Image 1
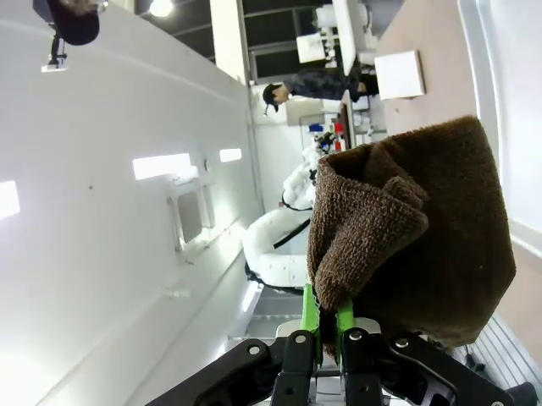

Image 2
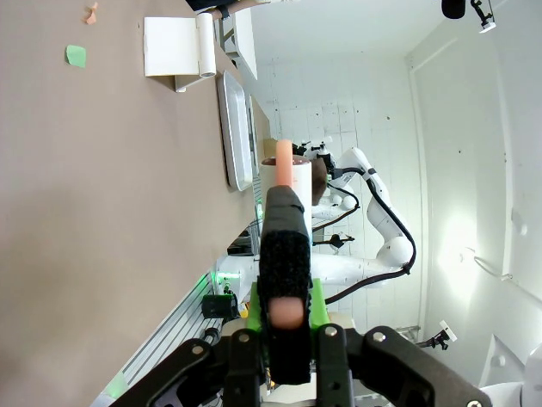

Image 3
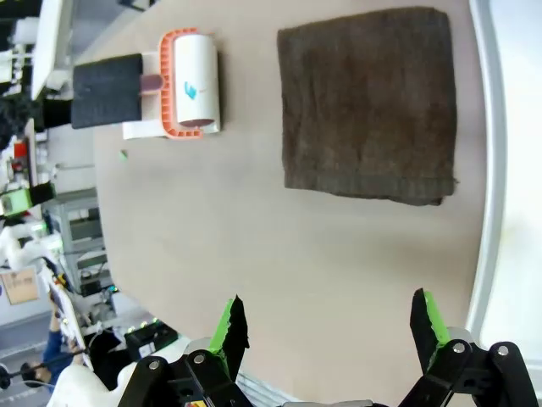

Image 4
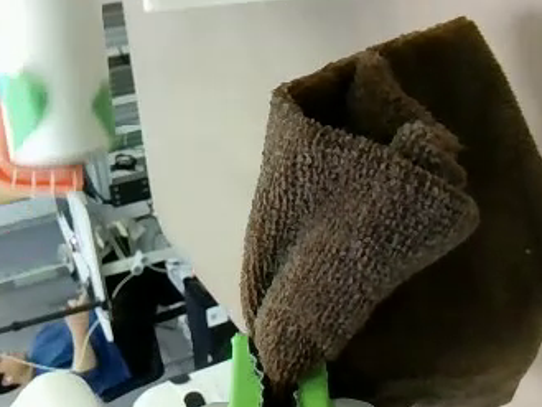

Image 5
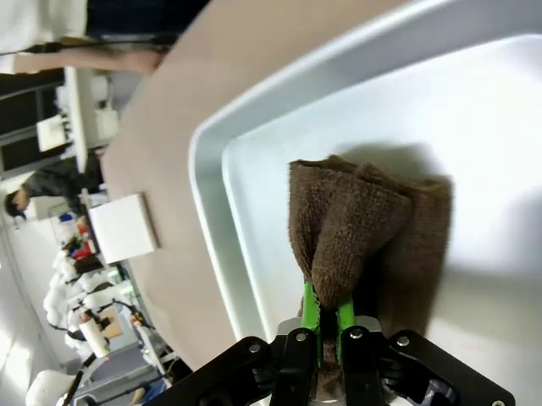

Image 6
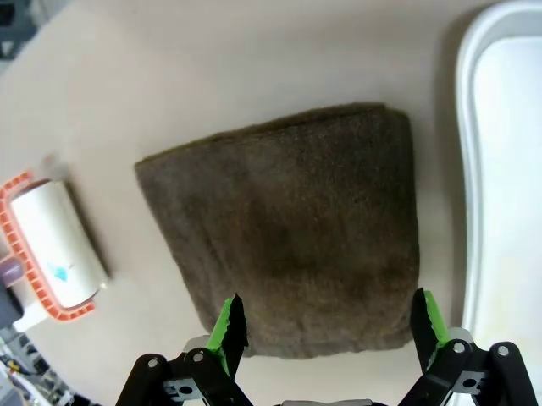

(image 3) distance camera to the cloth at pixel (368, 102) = 0.23 m
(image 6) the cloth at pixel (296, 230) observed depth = 0.17 m
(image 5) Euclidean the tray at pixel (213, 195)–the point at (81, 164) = 1.74 m
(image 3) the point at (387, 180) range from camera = 0.23 m
